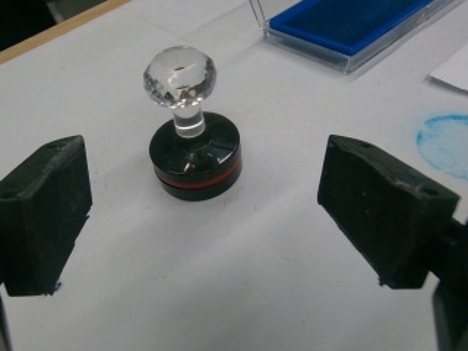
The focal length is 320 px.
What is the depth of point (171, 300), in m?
0.15
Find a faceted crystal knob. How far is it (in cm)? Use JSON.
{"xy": [180, 72], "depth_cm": 14.2}
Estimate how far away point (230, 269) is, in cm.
15.3
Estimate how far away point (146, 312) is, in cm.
14.8
